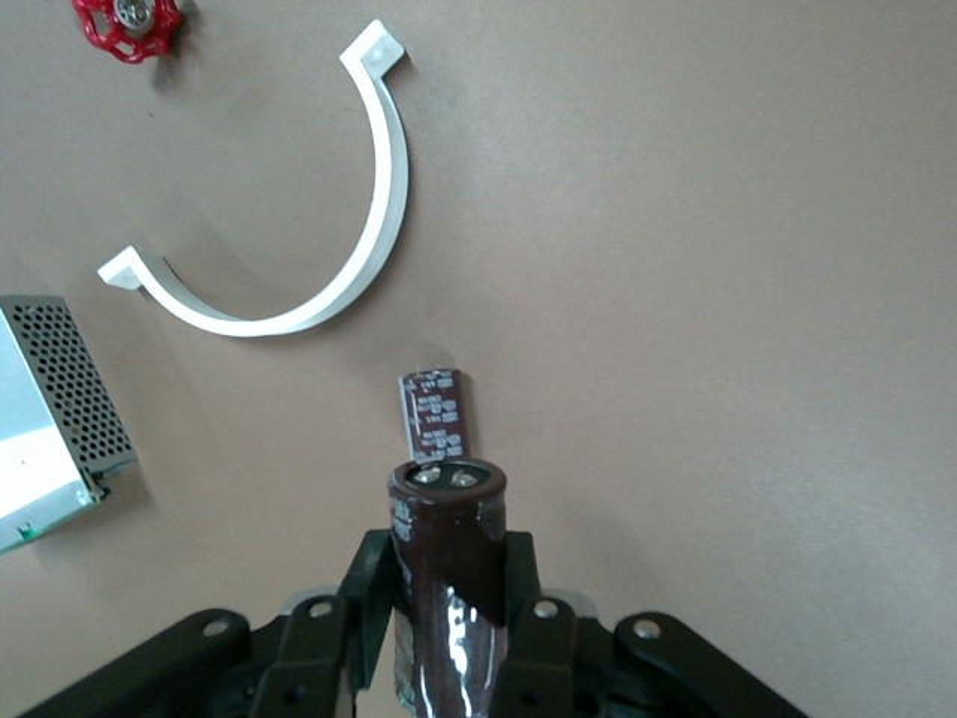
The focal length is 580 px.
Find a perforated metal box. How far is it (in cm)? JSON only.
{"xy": [54, 413], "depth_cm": 30.6}
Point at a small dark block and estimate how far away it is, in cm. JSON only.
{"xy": [438, 416], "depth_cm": 27.2}
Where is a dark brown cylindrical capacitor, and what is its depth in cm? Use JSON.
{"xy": [450, 576], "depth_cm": 13.9}
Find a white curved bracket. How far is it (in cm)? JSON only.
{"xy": [338, 290], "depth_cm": 27.9}
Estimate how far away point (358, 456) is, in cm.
31.2
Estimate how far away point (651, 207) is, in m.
0.270
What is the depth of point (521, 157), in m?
0.280
